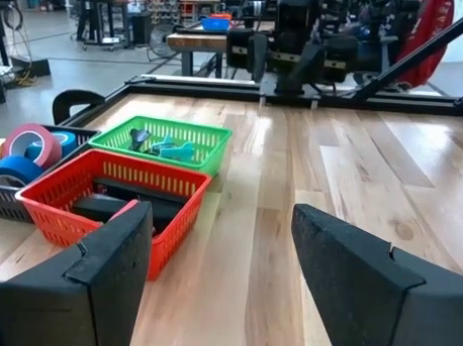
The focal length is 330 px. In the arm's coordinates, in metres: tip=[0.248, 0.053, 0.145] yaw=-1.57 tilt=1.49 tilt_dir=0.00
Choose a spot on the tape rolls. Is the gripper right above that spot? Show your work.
Tape rolls: pixel (19, 160)
Where the gripper would land: below the picture
Error right in the picture ≈ -0.197 m
Error up in the picture ≈ 0.223 m
Picture right, in the arm's axes = (cos(yaw), sin(yaw)) = (cos(-1.57), sin(-1.57)) = (0.001, -1.000)
Picture up, in the arm's axes = (-sin(yaw), cos(yaw)) = (1.000, 0.001)
Move = error right × picture right + error up × picture up = -0.197 × (0.001, -1.000) + 0.223 × (1.000, 0.001) = (0.223, 0.197) m
Goal = tip + move = (0.248, 0.053) + (0.223, 0.197) = (0.471, 0.250) m
Distance to move = √(0.223² + 0.197²) = 0.298 m
Lined up (within 0.02 m)? 0.298 ≥ 0.02, so no
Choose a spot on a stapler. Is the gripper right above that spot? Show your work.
Stapler: pixel (98, 209)
Where the gripper would land: below the picture
Error right in the picture ≈ -0.108 m
Error up in the picture ≈ 0.192 m
Picture right, in the arm's axes = (cos(yaw), sin(yaw)) = (cos(-1.57), sin(-1.57)) = (0.001, -1.000)
Picture up, in the arm's axes = (-sin(yaw), cos(yaw)) = (1.000, 0.001)
Move = error right × picture right + error up × picture up = -0.108 × (0.001, -1.000) + 0.192 × (1.000, 0.001) = (0.192, 0.108) m
Goal = tip + move = (0.248, 0.053) + (0.192, 0.108) = (0.440, 0.161) m
Distance to move = √(0.192² + 0.108²) = 0.220 m
Lined up (within 0.02 m)? 0.220 ≥ 0.02, so no
